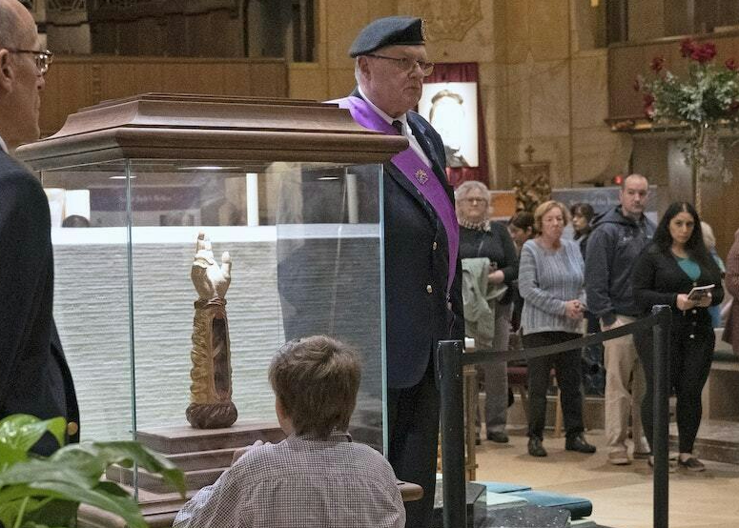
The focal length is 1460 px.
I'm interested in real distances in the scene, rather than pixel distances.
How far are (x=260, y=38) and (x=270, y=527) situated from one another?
14855 millimetres

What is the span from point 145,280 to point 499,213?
9.86m

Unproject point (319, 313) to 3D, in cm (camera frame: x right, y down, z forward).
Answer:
(-12, 12, 359)

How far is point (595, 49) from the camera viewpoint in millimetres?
15399

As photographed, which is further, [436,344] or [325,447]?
[436,344]

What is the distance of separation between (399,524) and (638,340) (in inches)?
201

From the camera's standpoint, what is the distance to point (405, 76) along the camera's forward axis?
3817 mm

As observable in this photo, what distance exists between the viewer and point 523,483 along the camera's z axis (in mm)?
7387

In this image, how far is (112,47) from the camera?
705 inches

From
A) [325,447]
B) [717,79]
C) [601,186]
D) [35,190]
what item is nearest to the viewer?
[35,190]

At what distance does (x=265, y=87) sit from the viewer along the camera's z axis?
15.3 meters

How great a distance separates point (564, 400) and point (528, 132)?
7.19 meters

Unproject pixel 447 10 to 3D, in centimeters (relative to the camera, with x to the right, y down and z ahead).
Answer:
(81, -262, 1533)

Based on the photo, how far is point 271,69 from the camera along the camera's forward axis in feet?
50.1

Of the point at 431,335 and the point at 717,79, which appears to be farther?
the point at 717,79

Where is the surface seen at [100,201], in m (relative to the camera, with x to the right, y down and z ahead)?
(-0.60, -0.14, 3.25)

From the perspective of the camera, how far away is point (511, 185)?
50.9 feet

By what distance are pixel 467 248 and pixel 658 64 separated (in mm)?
3603

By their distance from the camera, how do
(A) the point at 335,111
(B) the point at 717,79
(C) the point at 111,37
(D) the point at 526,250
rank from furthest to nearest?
(C) the point at 111,37 → (B) the point at 717,79 → (D) the point at 526,250 → (A) the point at 335,111

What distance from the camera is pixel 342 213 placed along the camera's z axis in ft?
11.9

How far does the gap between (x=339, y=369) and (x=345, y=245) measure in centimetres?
76

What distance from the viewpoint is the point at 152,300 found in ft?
10.7

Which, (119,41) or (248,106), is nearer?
(248,106)
